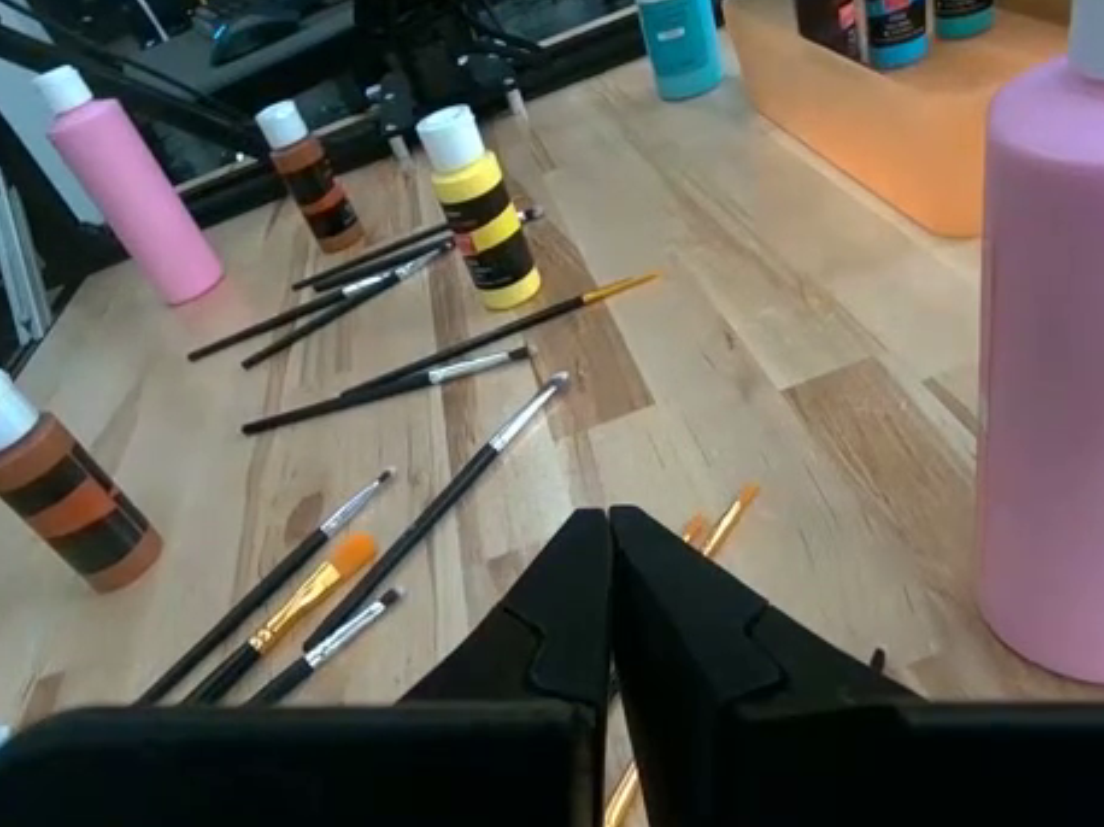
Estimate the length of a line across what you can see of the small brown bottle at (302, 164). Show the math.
Actual span: about 10.1 cm
Opposite edges: (273, 105), (344, 247)
Span in pixels = sqrt((344 - 273)^2 + (247 - 105)^2) = 159 px
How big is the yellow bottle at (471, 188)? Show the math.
Actual span: about 10.1 cm
Opposite edges: (441, 112), (518, 305)
Span in pixels = sqrt((518 - 441)^2 + (305 - 112)^2) = 208 px
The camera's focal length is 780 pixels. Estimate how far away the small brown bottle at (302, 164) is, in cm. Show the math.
Distance = focal length * actual span / span in pixels = 780 * 10.1 / 159 = 49.5 cm
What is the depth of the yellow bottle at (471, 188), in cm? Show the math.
Distance = focal length * actual span / span in pixels = 780 * 10.1 / 208 = 37.9 cm
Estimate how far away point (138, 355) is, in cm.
51.9
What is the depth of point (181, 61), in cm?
106.9
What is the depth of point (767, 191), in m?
0.421
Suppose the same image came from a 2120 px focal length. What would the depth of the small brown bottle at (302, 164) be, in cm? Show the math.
Distance = focal length * actual span / span in pixels = 2120 * 10.1 / 159 = 134.7 cm
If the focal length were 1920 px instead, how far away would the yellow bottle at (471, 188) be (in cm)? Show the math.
Distance = focal length * actual span / span in pixels = 1920 * 10.1 / 208 = 93.2 cm
